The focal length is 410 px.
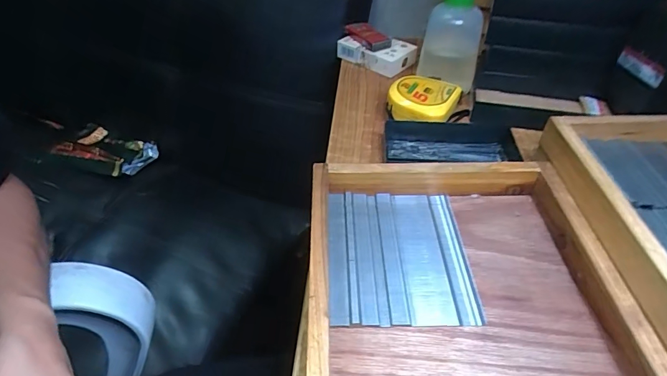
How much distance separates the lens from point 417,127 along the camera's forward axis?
16.17 inches

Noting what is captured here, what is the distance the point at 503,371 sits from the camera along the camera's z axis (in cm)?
24.9

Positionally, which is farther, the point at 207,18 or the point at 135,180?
the point at 207,18

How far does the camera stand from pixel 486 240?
322 millimetres

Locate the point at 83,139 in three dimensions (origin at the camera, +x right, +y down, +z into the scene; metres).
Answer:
(-0.616, -0.120, 1.016)

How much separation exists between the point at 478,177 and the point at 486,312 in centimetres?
11.8

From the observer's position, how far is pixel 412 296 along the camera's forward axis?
286 millimetres

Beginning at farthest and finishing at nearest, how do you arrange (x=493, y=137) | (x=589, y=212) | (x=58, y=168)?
(x=58, y=168)
(x=493, y=137)
(x=589, y=212)

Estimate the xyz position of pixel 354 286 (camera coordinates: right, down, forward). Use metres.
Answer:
(0.015, 0.068, 0.285)

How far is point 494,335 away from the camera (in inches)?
10.48

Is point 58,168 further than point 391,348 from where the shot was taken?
Yes

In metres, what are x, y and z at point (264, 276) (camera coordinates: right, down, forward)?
(-0.125, 0.160, 0.750)

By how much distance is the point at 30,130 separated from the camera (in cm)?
112.5

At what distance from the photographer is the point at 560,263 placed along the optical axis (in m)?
0.307

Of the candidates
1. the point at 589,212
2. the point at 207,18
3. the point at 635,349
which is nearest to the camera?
the point at 635,349

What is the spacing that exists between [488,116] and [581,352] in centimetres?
24.4

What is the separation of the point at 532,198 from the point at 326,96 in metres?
0.472

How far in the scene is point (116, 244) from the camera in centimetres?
75.9

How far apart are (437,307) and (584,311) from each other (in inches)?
3.88

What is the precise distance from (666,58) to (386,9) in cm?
49.2

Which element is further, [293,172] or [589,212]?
[293,172]

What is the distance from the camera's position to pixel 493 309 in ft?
0.918

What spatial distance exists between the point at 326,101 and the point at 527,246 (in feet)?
1.658
